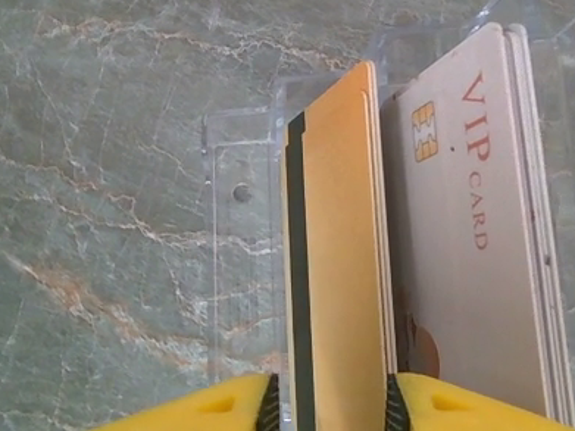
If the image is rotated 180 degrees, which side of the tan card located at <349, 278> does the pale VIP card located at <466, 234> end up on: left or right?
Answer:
left
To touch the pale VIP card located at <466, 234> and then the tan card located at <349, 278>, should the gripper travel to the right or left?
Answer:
left
